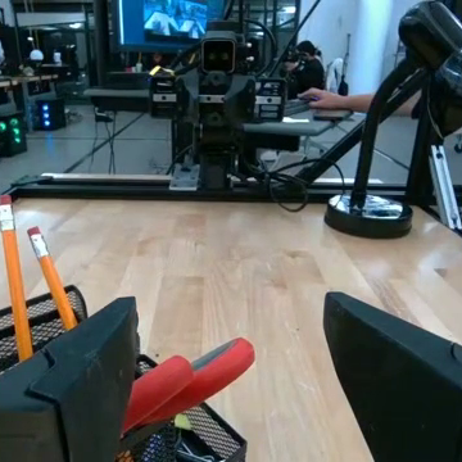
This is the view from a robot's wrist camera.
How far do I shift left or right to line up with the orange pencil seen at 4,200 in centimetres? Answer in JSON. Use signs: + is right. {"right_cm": -11.9}
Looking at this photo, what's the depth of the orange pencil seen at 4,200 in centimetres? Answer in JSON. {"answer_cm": 24.3}
